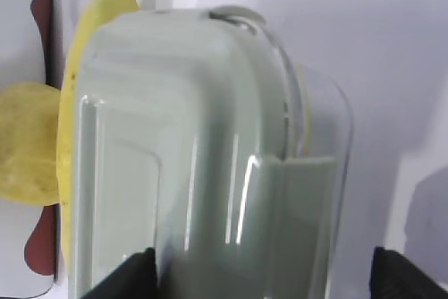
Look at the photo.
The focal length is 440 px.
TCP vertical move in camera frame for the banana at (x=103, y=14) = up
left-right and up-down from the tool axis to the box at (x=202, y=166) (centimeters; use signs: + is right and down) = -1, -4
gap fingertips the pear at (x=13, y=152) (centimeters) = 18
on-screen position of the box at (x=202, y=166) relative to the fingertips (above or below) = above
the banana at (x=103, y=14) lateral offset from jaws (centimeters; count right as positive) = -7
